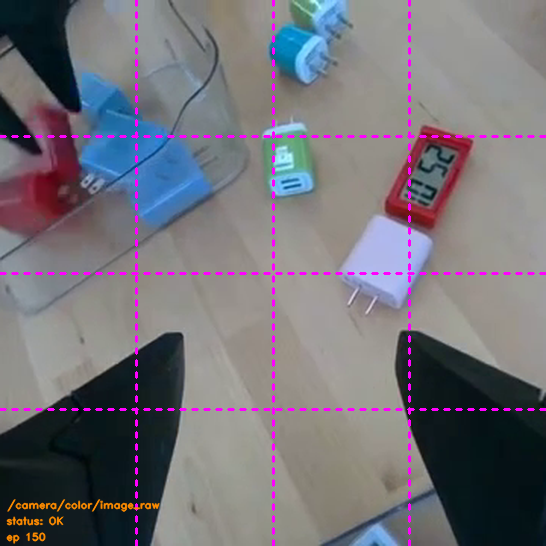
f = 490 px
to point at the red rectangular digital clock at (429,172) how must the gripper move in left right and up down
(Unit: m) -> 0.108 m right, 0.003 m up.
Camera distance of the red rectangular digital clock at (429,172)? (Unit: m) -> About 0.324 m.
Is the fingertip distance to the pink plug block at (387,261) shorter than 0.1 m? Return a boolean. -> False
